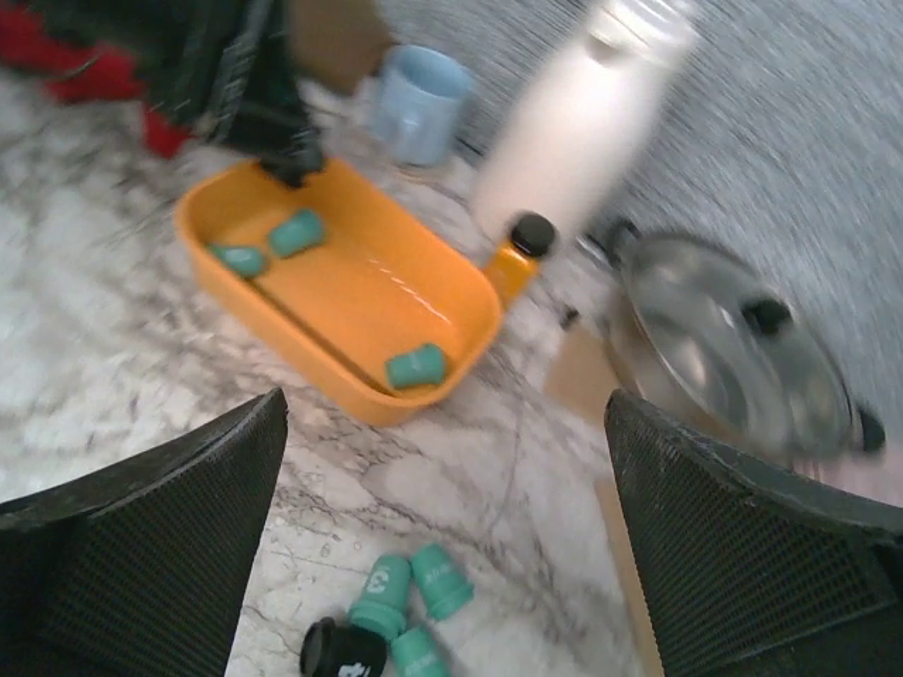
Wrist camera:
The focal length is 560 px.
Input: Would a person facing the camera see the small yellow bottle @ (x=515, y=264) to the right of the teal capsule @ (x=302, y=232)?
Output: No
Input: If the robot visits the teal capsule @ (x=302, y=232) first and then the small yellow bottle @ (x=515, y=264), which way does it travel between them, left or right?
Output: Right
